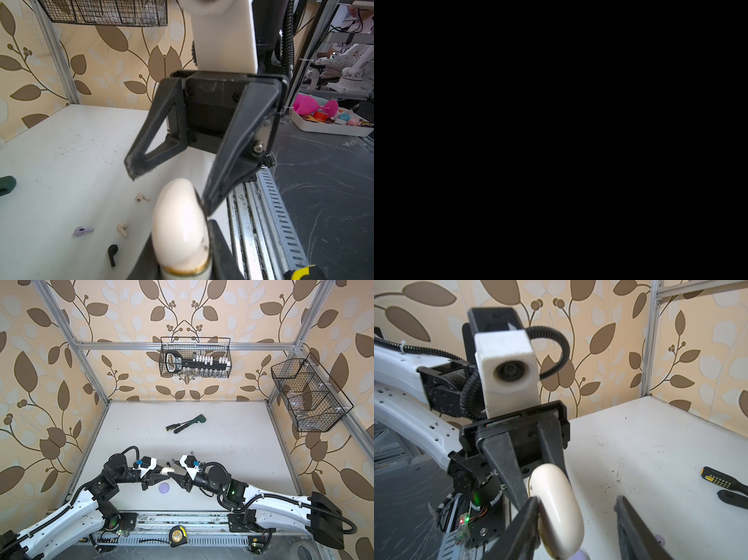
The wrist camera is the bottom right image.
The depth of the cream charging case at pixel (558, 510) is 94 millimeters.
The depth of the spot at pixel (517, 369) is 105 millimeters.
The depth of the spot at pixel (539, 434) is 150 millimeters.
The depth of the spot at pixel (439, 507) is 404 millimeters.
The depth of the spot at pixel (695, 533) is 273 millimeters.
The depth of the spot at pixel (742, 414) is 453 millimeters.
